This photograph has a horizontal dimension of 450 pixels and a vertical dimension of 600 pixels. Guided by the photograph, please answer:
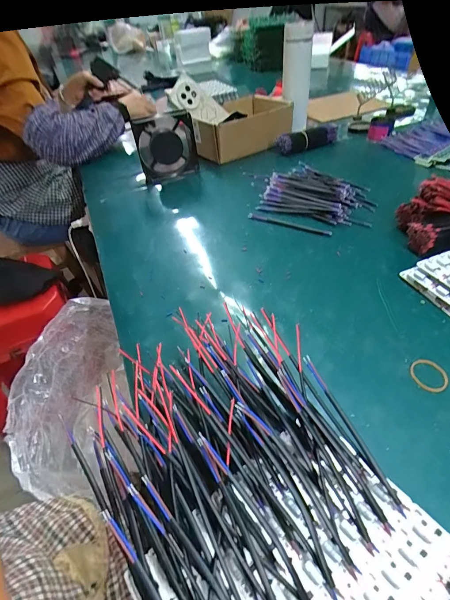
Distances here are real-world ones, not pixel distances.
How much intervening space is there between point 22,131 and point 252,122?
0.545 m

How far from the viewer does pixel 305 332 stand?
15.66 inches

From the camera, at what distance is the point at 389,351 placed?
36.9 centimetres

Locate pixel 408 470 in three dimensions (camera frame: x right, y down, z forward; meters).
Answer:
(0.152, 0.141, 0.282)

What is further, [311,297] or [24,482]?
[24,482]

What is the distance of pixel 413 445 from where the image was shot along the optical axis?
297 millimetres

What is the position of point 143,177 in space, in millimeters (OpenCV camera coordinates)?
(-184, -276, 766)

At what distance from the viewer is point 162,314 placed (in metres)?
0.436

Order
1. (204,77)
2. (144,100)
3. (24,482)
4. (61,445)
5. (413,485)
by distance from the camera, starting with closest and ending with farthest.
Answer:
(413,485), (24,482), (61,445), (144,100), (204,77)

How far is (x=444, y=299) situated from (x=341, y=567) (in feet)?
1.025

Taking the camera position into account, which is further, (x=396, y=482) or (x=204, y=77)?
(x=204, y=77)

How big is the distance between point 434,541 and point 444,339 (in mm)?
206

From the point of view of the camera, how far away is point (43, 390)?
616 mm

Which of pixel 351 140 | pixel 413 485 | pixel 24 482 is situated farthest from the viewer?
pixel 351 140

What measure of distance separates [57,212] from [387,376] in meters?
1.003

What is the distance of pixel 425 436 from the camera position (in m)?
0.301

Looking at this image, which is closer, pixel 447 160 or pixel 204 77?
pixel 447 160

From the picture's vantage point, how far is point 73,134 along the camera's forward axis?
0.817 metres

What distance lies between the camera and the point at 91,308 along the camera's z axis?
2.077 feet

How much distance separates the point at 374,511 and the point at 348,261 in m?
0.323

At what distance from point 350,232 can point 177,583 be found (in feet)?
1.619

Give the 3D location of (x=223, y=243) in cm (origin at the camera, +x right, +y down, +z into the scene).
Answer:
(-0.3, -9.2, 55.7)

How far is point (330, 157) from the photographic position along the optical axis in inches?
30.47
